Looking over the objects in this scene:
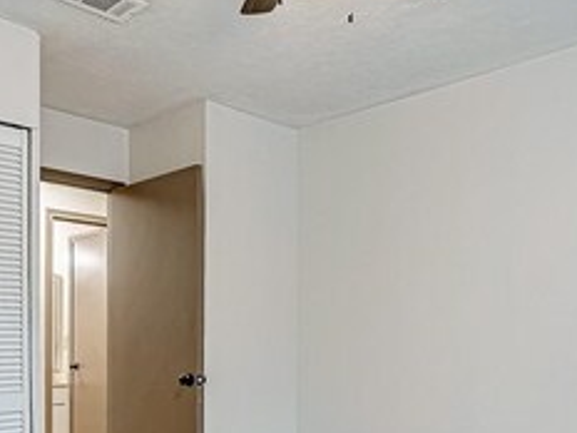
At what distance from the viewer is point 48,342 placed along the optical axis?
16.8ft

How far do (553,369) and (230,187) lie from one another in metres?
2.01

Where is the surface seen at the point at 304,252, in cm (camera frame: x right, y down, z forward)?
(9, 26, 431)

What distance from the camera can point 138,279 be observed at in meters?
4.01

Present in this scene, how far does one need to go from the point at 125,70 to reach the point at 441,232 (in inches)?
72.6

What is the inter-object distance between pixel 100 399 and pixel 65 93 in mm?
2690

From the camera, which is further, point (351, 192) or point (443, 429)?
point (351, 192)

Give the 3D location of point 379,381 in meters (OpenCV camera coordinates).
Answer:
(0.52, 0.98, 3.77)

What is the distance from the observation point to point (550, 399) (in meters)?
3.12

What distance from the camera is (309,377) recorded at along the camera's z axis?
4138mm

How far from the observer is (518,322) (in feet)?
10.8

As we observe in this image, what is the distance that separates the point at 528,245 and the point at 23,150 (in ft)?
7.88

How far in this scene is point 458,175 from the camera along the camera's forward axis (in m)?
3.64

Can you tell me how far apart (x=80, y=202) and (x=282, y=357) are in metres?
2.46

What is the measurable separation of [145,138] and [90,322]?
198 centimetres

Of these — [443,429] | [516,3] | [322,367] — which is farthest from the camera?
[322,367]

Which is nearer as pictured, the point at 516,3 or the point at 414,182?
the point at 516,3

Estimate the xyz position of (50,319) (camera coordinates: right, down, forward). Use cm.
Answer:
(-194, 86, 521)

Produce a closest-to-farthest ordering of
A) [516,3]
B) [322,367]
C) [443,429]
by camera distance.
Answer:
[516,3] < [443,429] < [322,367]

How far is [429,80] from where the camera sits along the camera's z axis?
3721mm

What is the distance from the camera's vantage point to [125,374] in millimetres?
3971

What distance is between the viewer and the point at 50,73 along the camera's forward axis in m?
3.50
